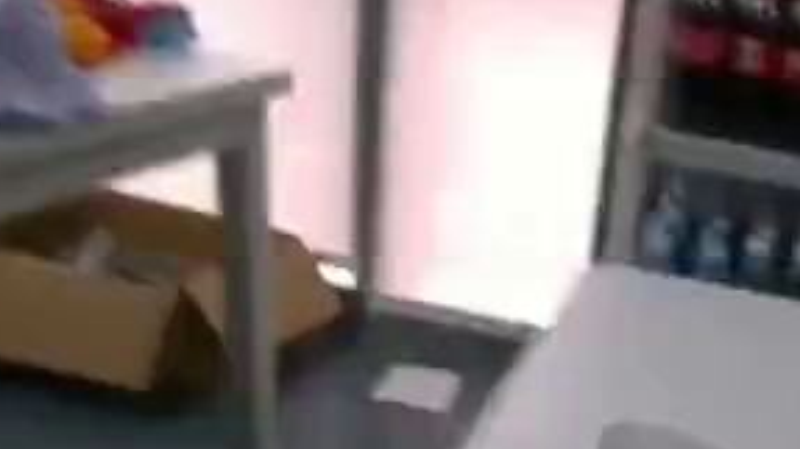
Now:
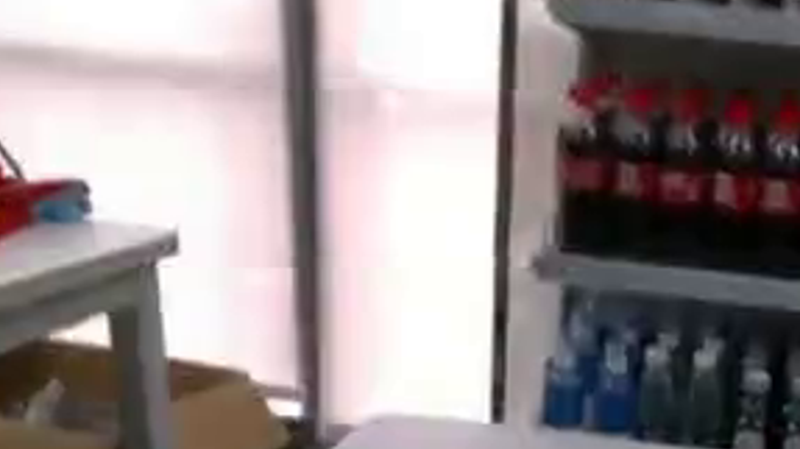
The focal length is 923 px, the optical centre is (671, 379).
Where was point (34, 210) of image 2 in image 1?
[140, 33]
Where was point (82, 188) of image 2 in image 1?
[186, 13]
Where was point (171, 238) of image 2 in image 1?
[285, 74]
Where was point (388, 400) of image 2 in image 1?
[455, 272]
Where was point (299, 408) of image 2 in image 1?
[352, 278]
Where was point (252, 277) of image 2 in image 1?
[310, 137]
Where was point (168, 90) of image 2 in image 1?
out of view
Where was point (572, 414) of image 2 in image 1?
hidden
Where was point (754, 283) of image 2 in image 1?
out of view
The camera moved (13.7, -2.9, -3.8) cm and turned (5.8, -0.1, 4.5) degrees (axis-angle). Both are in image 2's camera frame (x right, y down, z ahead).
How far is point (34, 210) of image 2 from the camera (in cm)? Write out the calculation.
Same point in image 1: (140, 33)
Lens distortion: small
Without the rotation = (140, 33) rotated by (-5.8, 0.1, -4.5) degrees = (137, 177)
Disparity in x = 137 - 34 = 103 px
Pixels from centre = 137 - 671 = -534 px
Depth = (focal length × move right - pixels from centre × move ahead) / disparity = (923 × 13.7 - (-534) × (-3.8)) / 103 = (12645.1 - 2029.2) / 103 = 10615.9 / 103 = 103.1 cm
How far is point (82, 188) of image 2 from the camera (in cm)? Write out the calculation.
Same point in image 1: (186, 13)
Lens distortion: small
Without the rotation = (186, 13) rotated by (-5.8, 0.1, -4.5) degrees = (181, 155)
Disparity in x = 181 - 82 = 99 px
Pixels from centre = 181 - 671 = -490 px
Depth = (focal length × move right - pixels from centre × move ahead) / disparity = (923 × 13.7 - (-490) × (-3.8)) / 99 = (12645.1 - 1862) / 99 = 10783.1 / 99 = 108.9 cm
